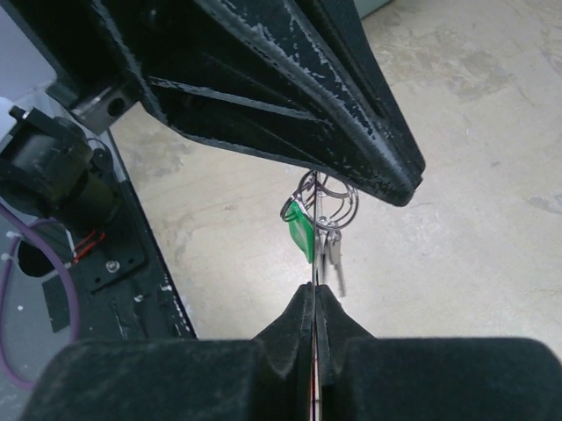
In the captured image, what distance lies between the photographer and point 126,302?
1.385ft

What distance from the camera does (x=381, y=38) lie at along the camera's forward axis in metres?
0.539

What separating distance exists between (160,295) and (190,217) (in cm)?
9.5

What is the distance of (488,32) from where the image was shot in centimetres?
50.0

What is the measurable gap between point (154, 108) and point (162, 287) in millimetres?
336

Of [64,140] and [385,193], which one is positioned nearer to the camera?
[385,193]

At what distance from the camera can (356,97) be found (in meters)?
0.091

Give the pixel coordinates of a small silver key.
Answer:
[335,248]

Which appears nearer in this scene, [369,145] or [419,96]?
[369,145]

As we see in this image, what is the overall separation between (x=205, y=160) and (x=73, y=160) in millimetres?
154

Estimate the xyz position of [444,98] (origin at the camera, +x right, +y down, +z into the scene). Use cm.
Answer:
(20.6, -14.1, 46.2)

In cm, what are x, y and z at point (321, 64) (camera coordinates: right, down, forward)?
(0.9, -3.3, 8.5)

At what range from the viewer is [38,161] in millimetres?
361

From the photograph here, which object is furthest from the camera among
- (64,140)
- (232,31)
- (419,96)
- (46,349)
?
(419,96)

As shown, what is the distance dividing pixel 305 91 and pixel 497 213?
14.36 inches

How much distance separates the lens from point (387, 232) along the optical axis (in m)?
0.395

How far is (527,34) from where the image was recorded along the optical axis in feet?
1.589

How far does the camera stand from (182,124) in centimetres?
12.6
